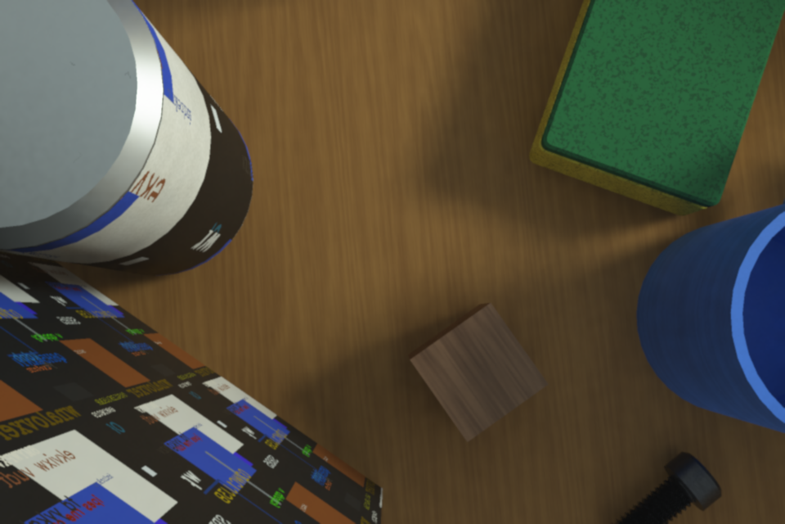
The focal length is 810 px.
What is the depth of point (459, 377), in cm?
25.5
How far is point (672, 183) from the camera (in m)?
0.260
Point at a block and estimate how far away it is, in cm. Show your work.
Pixel: (477, 370)
Opposite edges: (447, 327), (508, 413)
Apparent size = √((508 - 447)² + (413 - 327)²) = 105 px
Actual size ≈ 3.3 cm
Depth = focal length × actual size / apparent size = 810 × 3.3 / 105 = 25.5 cm
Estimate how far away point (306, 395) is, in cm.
28.5
